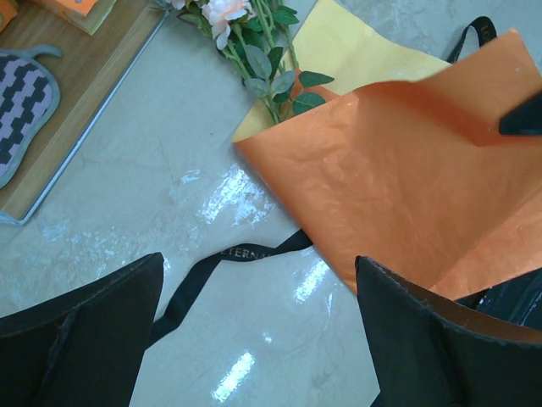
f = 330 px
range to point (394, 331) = 10.0 cm.
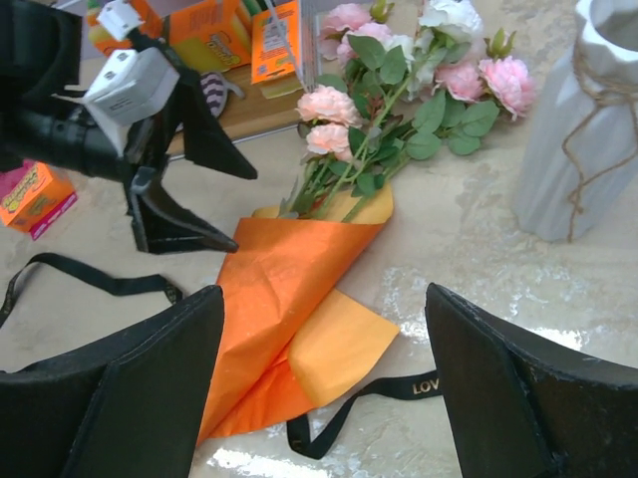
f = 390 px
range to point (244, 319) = 39.5 cm.
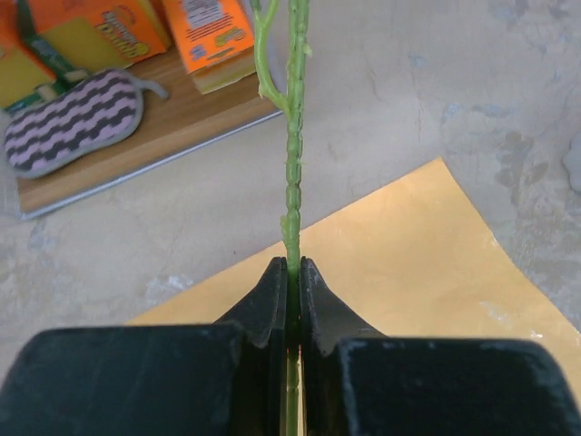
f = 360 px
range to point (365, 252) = 31.3 cm.
